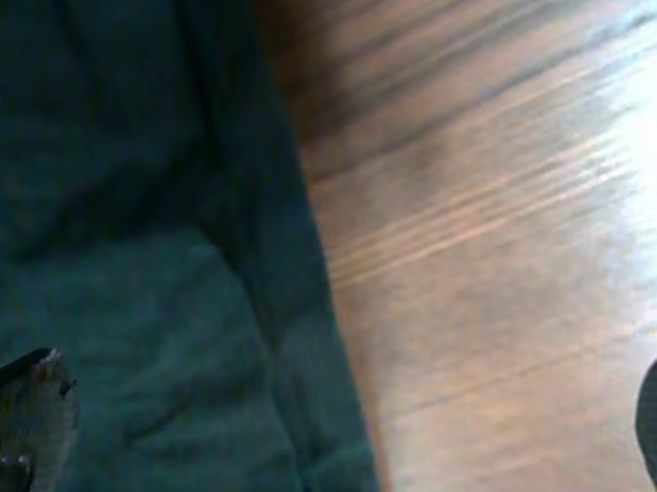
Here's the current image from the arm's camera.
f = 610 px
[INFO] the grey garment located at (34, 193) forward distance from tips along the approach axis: 4.7 cm
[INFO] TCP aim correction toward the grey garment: left: 7.1 cm, up: 0.9 cm
